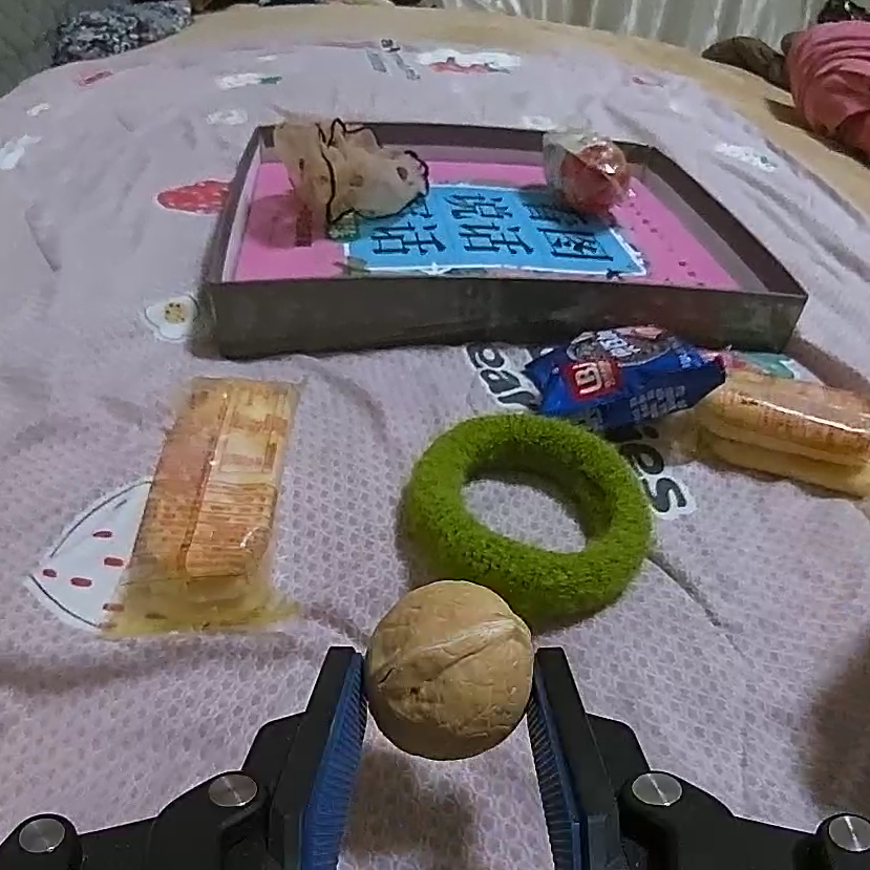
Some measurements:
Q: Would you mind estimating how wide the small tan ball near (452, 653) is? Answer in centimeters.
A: around 3 cm
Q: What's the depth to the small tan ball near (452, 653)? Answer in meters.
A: around 0.11 m
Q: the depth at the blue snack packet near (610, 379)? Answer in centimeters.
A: around 23 cm
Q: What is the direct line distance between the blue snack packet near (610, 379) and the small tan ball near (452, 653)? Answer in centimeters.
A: around 15 cm
